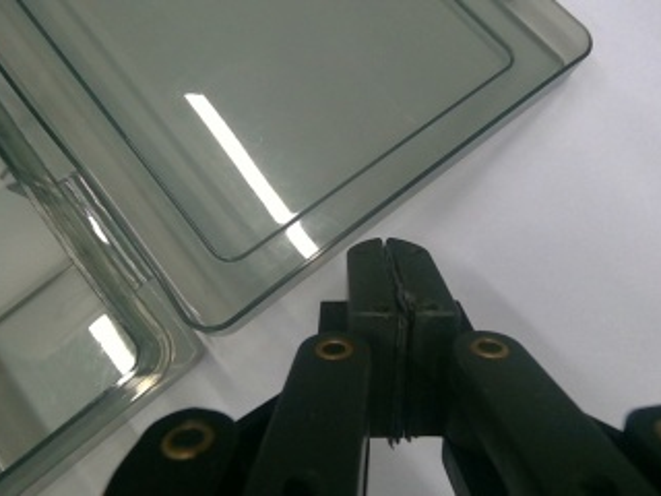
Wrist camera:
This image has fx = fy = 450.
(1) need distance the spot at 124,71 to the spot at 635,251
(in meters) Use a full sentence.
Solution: A straight line from the spot at 124,71 to the spot at 635,251 would be 0.165 metres long.
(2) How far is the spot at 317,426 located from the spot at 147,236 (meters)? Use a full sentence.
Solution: A straight line from the spot at 317,426 to the spot at 147,236 would be 0.096 metres long.
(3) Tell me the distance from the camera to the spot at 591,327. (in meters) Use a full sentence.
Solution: Relative to the camera, the spot at 591,327 sits at a depth of 0.122 metres.
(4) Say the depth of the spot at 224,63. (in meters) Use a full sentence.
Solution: Seen from the camera, the spot at 224,63 lies at a depth of 0.146 metres.
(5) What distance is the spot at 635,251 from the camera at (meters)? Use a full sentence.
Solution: As far as I can tell, the spot at 635,251 is 0.125 metres from the camera.
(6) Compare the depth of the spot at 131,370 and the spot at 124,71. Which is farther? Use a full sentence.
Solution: Out of the spot at 131,370 and the spot at 124,71, the one further from the camera is the spot at 124,71.
